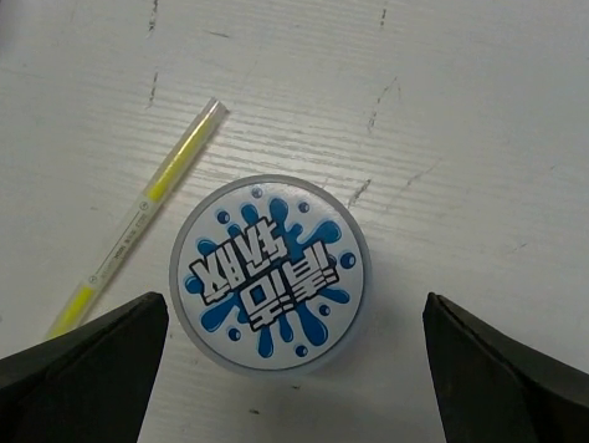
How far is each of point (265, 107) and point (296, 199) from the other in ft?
0.293

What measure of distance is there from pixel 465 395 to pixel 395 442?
0.118 meters

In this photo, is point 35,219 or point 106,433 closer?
point 106,433

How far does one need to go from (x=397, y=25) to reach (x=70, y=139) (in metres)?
0.159

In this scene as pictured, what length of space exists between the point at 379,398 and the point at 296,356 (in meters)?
0.083

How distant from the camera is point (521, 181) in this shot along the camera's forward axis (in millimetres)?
212

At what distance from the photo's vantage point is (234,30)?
0.228 metres

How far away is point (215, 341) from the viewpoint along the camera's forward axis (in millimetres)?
150

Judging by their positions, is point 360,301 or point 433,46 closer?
point 360,301

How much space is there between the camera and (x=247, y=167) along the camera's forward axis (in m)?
0.224

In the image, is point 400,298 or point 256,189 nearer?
point 256,189

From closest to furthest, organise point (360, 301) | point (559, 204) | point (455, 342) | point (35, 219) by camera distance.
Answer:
point (455, 342) < point (360, 301) < point (559, 204) < point (35, 219)

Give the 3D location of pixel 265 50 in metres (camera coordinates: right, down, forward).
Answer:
(-0.013, -0.077, 0.226)

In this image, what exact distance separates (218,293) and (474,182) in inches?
5.02

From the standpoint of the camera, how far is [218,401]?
21.8cm

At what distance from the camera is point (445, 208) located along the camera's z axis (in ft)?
0.704

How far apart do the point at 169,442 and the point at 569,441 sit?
0.195 metres

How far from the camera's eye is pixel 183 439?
0.715 feet

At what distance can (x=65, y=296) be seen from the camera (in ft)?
0.746

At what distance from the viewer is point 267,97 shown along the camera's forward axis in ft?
0.738

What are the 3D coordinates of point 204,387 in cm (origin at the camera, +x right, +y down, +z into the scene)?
(-4.1, 7.5, 21.9)

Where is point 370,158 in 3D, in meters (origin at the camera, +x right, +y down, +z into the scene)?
(0.034, -0.028, 0.219)

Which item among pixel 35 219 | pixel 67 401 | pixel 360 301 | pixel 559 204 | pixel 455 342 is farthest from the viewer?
pixel 35 219
